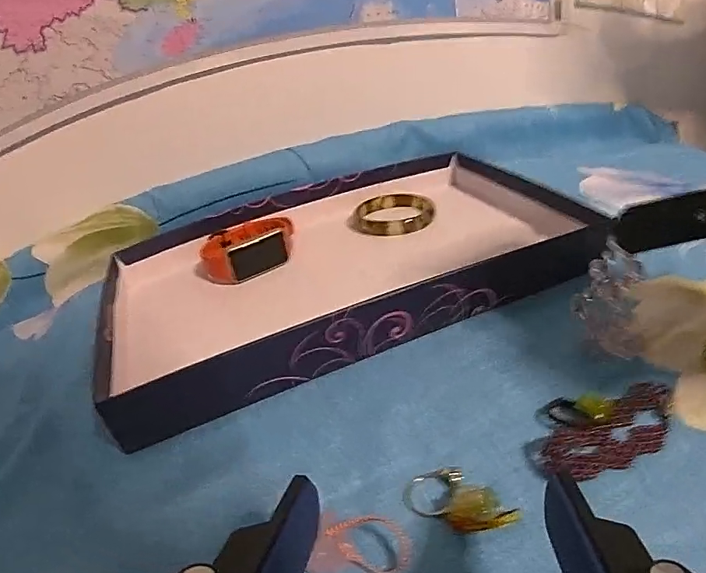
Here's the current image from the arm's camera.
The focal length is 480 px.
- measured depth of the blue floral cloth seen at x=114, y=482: 18.0 cm
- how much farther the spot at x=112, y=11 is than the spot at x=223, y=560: 25.6 cm
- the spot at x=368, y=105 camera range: 46.4 cm
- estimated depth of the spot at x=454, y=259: 29.9 cm
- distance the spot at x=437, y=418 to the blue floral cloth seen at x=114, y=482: 14.6 cm
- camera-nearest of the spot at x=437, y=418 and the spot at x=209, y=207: the spot at x=437, y=418
